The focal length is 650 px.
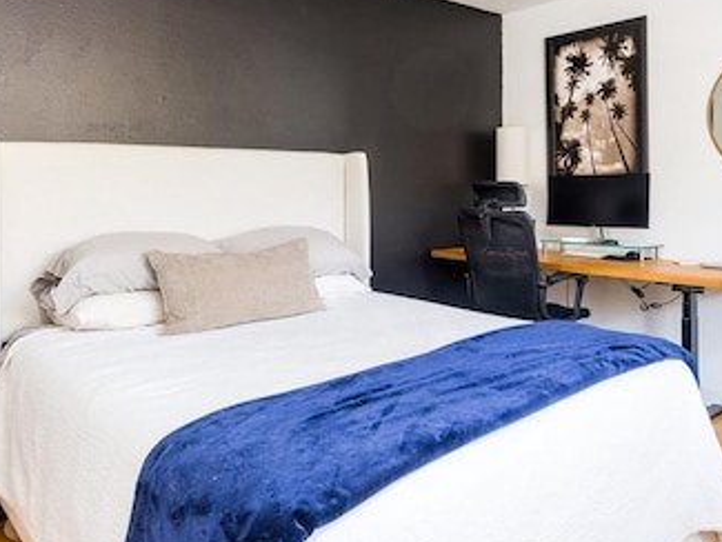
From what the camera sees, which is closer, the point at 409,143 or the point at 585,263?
the point at 585,263

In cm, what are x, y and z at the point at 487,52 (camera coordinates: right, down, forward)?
(90, -155, 436)

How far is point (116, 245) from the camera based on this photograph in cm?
269

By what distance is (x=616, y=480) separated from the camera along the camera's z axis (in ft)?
5.42

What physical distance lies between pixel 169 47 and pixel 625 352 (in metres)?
2.46

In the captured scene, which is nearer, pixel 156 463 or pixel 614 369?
pixel 156 463

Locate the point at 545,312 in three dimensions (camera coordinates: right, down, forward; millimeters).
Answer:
(931, 197, 3189)

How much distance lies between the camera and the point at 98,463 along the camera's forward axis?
1.69 metres

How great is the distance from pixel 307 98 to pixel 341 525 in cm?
276

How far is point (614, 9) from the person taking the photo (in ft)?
12.0

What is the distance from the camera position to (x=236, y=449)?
1384mm

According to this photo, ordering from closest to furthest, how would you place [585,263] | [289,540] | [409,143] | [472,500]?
[289,540] < [472,500] < [585,263] < [409,143]

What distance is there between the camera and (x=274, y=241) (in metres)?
3.08

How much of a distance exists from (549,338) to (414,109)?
2357mm

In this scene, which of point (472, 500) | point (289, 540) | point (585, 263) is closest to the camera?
point (289, 540)

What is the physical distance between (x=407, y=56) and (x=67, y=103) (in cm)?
196

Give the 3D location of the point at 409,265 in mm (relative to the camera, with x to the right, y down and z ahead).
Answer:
(329, -50, 4110)

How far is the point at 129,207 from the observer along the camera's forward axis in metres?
2.95

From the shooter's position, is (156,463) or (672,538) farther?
(672,538)

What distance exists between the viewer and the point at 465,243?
3.43 meters

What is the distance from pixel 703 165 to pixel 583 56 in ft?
3.47

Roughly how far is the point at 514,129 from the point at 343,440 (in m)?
3.13

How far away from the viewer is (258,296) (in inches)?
104
